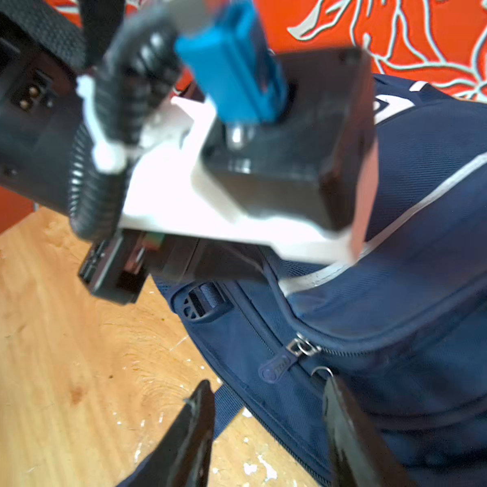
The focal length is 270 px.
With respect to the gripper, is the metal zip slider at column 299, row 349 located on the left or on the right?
Right

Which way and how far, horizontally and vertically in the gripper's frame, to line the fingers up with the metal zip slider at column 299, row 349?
Right by 1.8 cm, down by 3.7 cm

